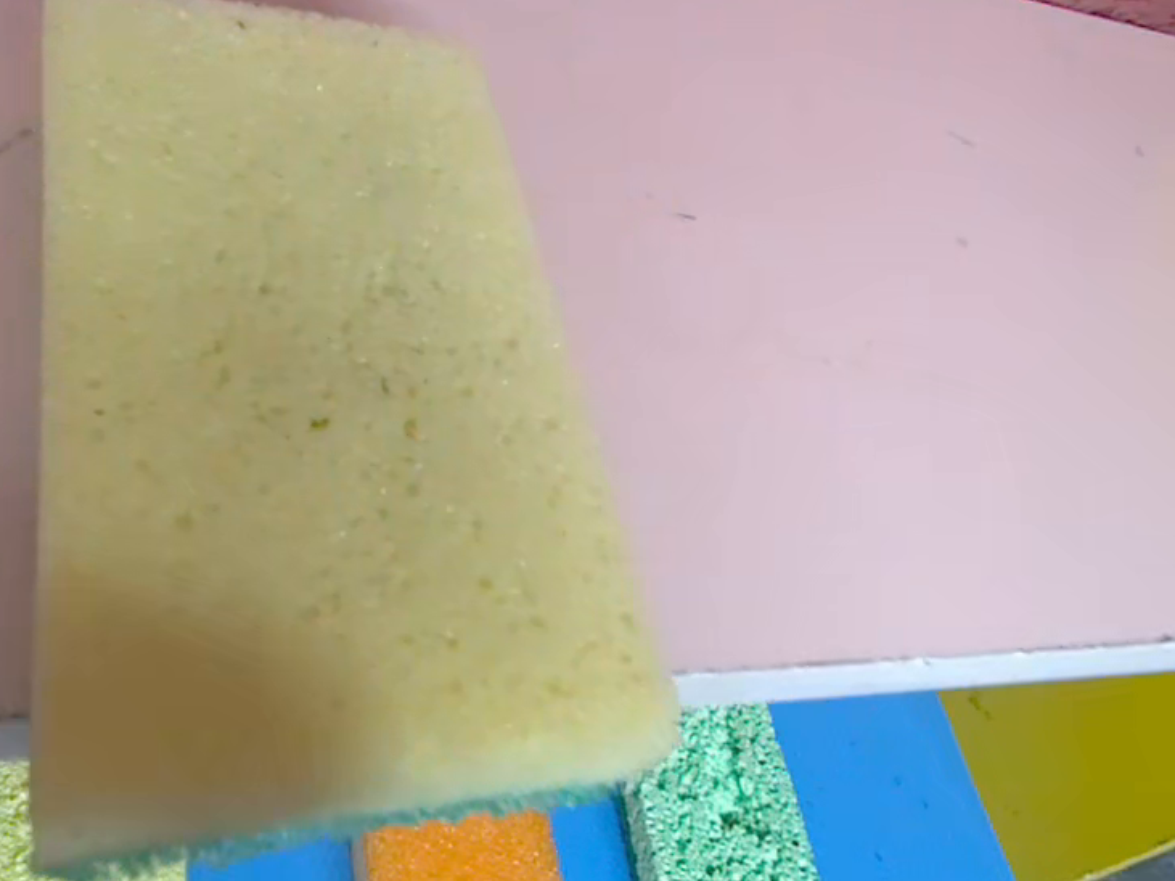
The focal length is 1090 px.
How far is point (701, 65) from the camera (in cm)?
25.3
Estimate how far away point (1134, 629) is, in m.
0.19
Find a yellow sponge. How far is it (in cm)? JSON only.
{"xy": [298, 393], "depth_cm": 13.2}
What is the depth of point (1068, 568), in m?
0.20
